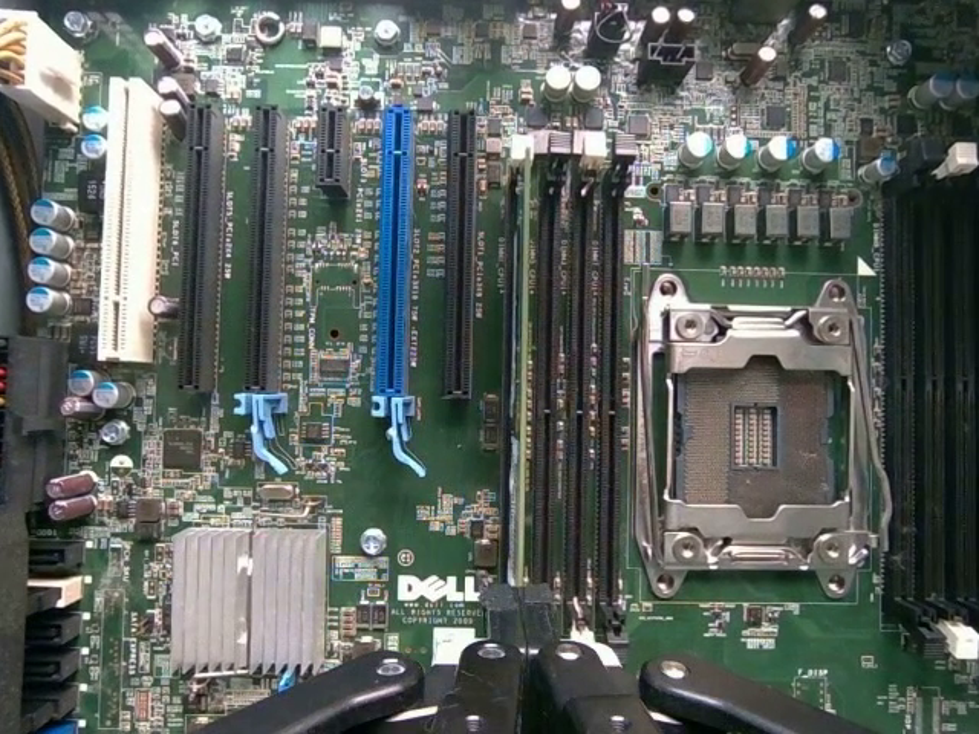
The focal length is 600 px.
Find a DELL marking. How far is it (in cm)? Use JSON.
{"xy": [436, 591], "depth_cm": 19.1}
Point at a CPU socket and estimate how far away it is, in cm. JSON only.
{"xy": [753, 436], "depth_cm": 19.3}
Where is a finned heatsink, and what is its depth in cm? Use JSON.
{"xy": [247, 600], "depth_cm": 18.2}
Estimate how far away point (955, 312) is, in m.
0.197
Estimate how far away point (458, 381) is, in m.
0.188
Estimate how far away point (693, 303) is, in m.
0.196
